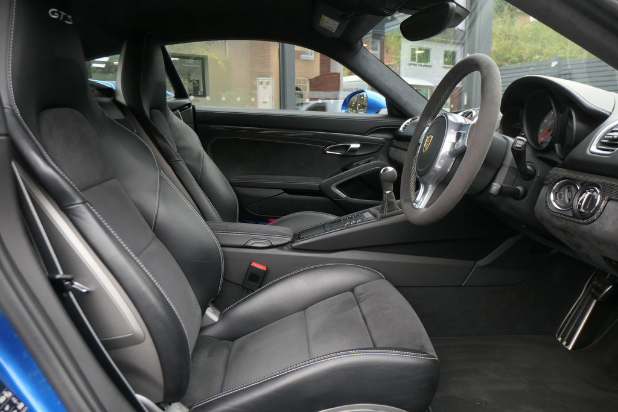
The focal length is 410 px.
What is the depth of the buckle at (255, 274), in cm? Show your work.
Opposite edges: (260, 263), (248, 291)
Physical span ≈ 8.4 cm
Apparent span = sqrt((260 - 248)^2 + (291 - 263)^2) = 30 px
Depth = focal length * physical span / apparent span = 410 * 8.4 / 30 = 114.8 cm
